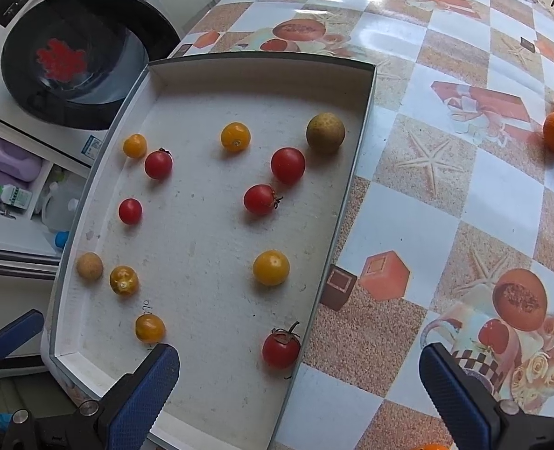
Compute the depth of point column 275, row 222 in camera coordinates. Report lengths in mm. Format: JSON
=> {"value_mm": 189}
What's the camera depth reading for point column 415, row 101 (mm)? Format: JSON
=> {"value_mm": 191}
In three-dimensional space, how far apart are point column 171, row 336 and point column 415, row 101 (mm)? Format: JSON
=> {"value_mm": 255}
Can you see whether point column 201, row 270 or point column 471, row 346 is farther from the camera? Format: JSON
=> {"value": "point column 201, row 270"}
How much distance separates the camera from point column 272, row 194 (mm)? Format: JSON
=> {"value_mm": 179}
